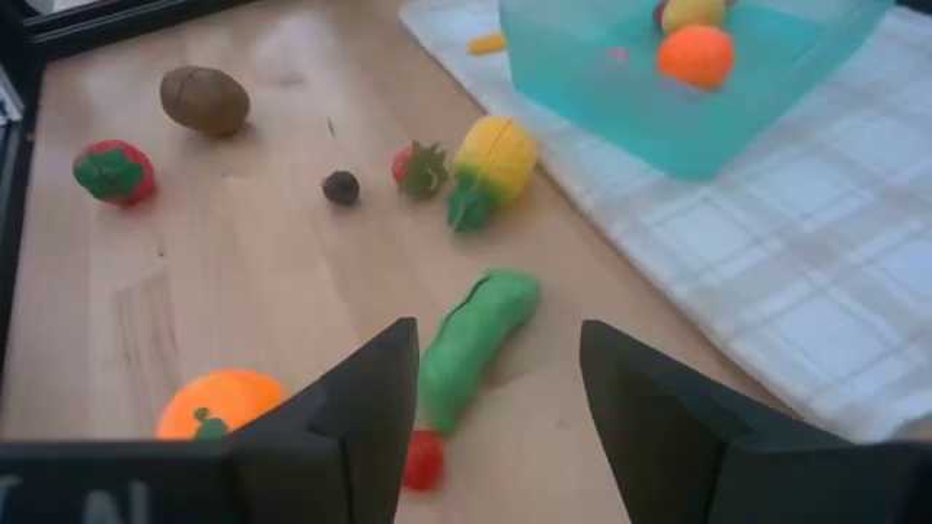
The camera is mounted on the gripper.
Split the photo with one vertical cut so the cucumber at (474, 342) and the kiwi at (204, 99) land in different parts: is the kiwi at (204, 99) in the right or left part?
=> left
Which should a helper touch first if told to work through the objects from right to left in this photo, the kiwi at (204, 99) or the cucumber at (474, 342)?
=> the cucumber
